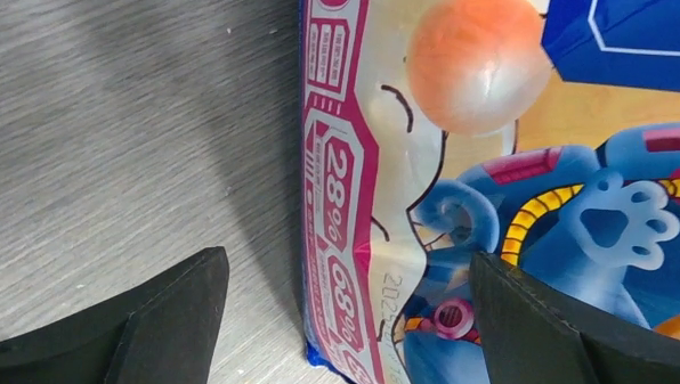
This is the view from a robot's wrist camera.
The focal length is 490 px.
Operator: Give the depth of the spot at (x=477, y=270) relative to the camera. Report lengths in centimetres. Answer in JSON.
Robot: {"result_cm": 13.7}
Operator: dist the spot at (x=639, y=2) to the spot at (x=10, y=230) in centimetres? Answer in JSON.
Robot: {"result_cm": 20.8}
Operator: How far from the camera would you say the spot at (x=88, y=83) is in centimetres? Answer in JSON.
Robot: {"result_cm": 18.5}
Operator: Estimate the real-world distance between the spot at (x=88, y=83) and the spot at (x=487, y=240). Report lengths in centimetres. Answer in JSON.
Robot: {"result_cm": 15.2}
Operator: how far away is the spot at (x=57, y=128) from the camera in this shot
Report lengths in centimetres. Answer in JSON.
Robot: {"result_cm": 18.2}
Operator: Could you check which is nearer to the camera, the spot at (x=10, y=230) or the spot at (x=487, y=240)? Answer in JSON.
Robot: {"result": "spot at (x=487, y=240)"}
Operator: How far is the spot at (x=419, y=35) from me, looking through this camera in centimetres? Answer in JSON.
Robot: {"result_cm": 14.0}
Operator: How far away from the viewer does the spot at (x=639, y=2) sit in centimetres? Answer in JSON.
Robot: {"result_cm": 10.6}
